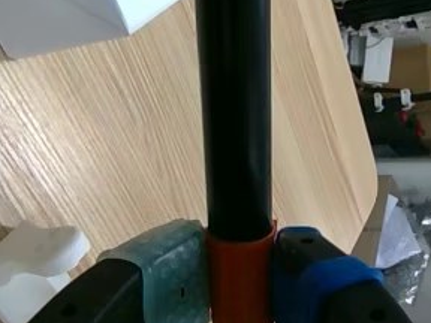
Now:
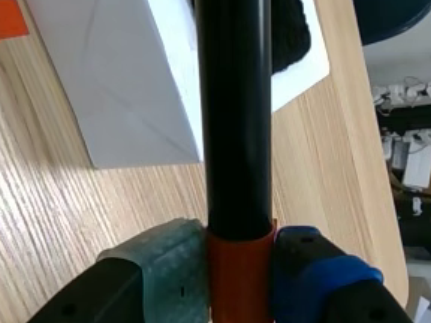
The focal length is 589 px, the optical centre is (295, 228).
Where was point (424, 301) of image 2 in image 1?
[392, 198]
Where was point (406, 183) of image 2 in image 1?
[365, 79]
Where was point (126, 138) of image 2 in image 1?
[38, 15]
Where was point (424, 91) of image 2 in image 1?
out of view
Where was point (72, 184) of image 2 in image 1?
out of view
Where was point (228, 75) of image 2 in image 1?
on the gripper
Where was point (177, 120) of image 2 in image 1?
out of view
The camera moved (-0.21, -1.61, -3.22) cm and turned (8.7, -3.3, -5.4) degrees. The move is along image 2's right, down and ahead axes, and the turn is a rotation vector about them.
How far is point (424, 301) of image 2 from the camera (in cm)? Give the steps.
In image 1: (392, 198)
Lens distortion: small
Without the rotation = (392, 198) rotated by (-8.7, 3.3, 5.4) degrees = (426, 299)
Shift in x = 426 - 424 = 2 px, too small to triangulate
Estimated depth: about 222.3 cm
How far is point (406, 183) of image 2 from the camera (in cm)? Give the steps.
In image 1: (365, 79)
Lens distortion: small
Without the rotation = (365, 79) rotated by (-8.7, 3.3, 5.4) degrees = (407, 179)
Shift in y = 179 - 183 = -4 px, too small to triangulate
Estimated depth: about 228.9 cm
